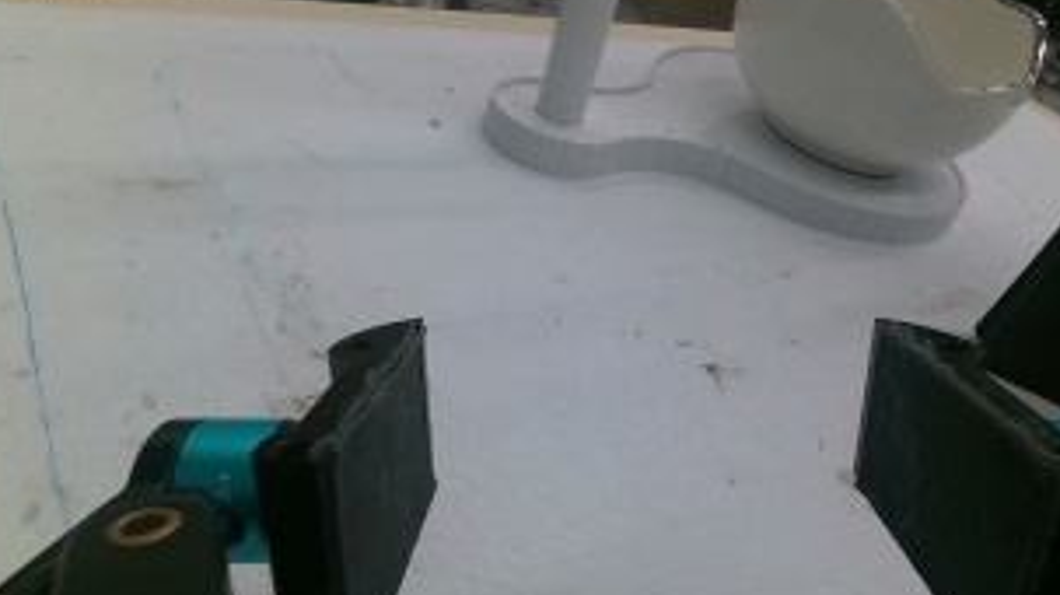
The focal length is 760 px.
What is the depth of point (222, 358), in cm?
18.8
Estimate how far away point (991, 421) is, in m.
0.08
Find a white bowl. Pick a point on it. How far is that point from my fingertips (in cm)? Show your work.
Where the fingertips would meet: at (646, 417), depth ≈ 11.4 cm
White bowl: at (893, 54), depth ≈ 29.2 cm
Ahead = object depth - fingertip depth = 29.2 - 11.4 = 17.8 cm
Right of the fingertips ≈ 11.1 cm
Down from the fingertips ≈ -12.8 cm
Total distance = √(ahead² + right² + down²) = √(17.8² + 11.1² + (-12.8)²) = 24.6 cm
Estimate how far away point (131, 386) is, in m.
0.17
